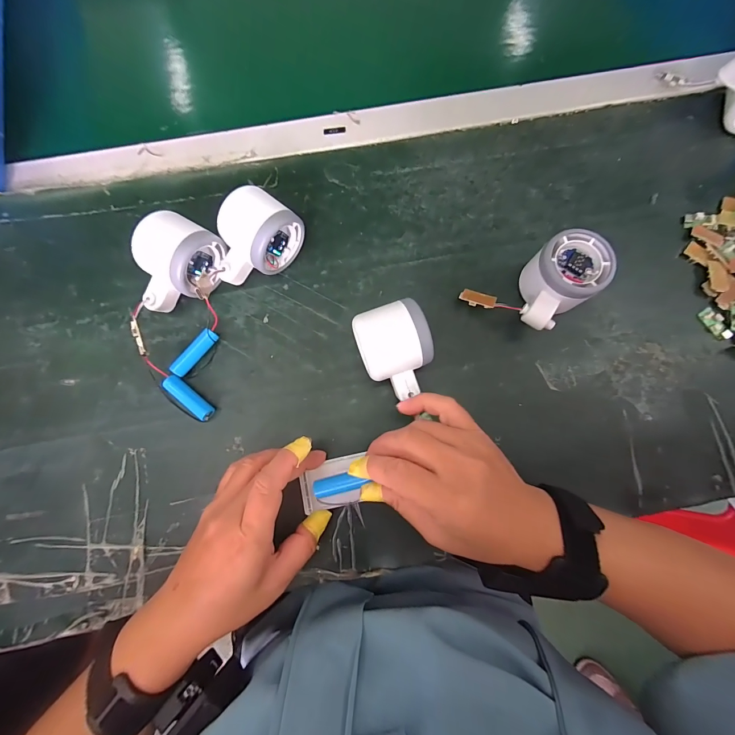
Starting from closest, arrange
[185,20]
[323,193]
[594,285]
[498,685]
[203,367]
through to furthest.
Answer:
[498,685] < [594,285] < [203,367] < [323,193] < [185,20]

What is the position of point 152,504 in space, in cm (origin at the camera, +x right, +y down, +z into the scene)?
(-18.4, 11.8, 28.1)

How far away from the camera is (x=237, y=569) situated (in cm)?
21.2

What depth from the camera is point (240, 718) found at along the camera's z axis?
0.203 meters

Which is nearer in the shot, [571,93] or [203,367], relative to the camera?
[203,367]

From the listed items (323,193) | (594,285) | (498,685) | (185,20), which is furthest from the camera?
(185,20)

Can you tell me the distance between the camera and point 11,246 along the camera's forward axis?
1.040ft

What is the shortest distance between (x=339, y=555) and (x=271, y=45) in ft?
2.902

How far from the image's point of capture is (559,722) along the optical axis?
19.1 cm

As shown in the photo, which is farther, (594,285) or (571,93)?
(571,93)

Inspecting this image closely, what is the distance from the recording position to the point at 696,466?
28.8cm

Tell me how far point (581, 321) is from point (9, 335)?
53.4cm

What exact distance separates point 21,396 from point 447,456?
376 millimetres

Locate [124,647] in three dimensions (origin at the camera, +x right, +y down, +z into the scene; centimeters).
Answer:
(-16.2, 18.7, 21.8)

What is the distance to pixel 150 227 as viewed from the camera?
27.1 centimetres

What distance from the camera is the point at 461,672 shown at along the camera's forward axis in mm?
220

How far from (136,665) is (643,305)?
1.613 ft

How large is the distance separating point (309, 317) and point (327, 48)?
0.701 meters

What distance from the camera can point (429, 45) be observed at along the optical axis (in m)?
0.689

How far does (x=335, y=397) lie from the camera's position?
0.985ft

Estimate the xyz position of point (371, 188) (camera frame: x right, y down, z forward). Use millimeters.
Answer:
(4, -185, 338)

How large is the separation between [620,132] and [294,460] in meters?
0.468
